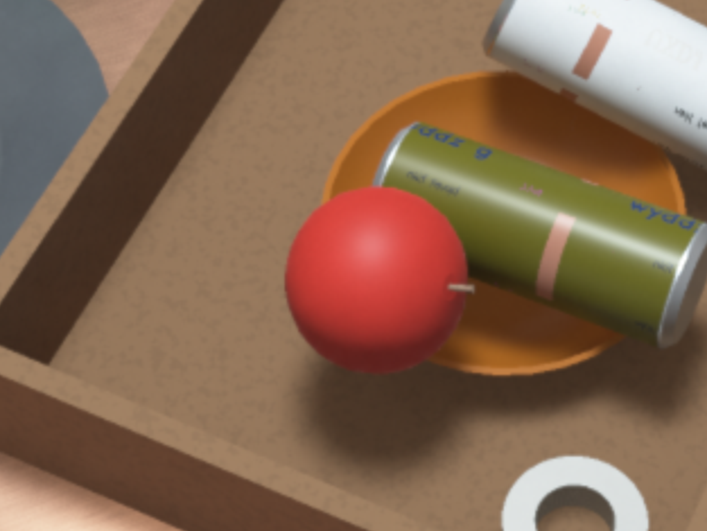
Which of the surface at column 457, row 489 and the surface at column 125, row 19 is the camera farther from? It would be the surface at column 125, row 19.
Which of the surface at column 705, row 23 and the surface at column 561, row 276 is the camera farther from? It would be the surface at column 705, row 23.
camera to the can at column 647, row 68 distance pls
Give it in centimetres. 90.5 cm from the camera.
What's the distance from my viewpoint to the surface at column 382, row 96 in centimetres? That's 100.0 cm.
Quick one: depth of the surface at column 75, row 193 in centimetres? Estimated at 89.2 cm.
